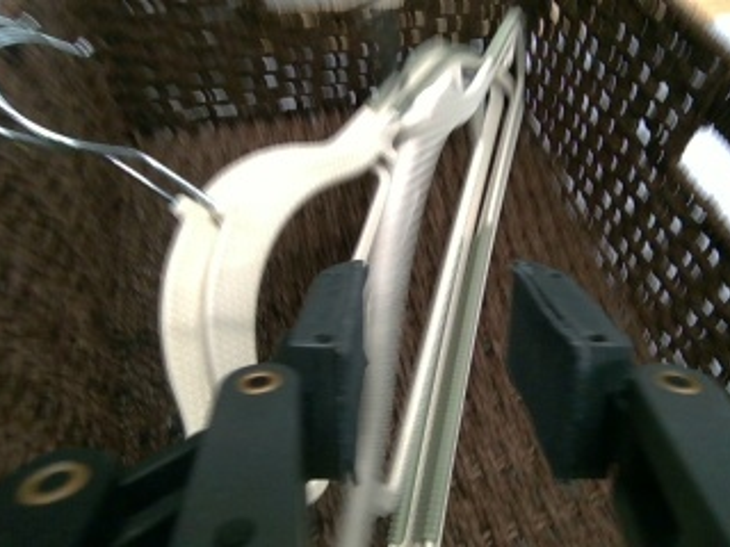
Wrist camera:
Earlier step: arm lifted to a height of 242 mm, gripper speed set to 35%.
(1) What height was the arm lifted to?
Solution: 242 mm
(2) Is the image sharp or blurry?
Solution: Somewhat blurry
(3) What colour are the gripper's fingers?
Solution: The gripper's fingers are black.
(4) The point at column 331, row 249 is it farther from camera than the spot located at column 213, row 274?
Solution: yes
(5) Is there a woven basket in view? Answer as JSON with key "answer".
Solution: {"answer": "yes"}
